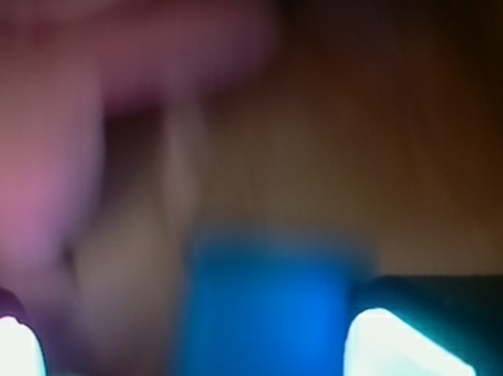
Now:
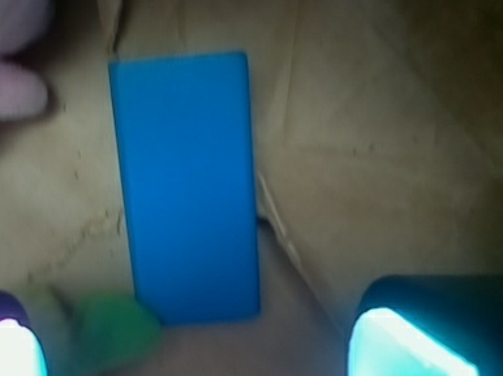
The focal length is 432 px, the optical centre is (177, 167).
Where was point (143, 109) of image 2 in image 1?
moved
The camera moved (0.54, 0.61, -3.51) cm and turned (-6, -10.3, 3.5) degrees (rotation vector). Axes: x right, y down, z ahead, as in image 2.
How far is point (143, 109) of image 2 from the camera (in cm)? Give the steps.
Same point in image 1: it moved, so can't triangulate
Depth by eye ~ 9.3 cm
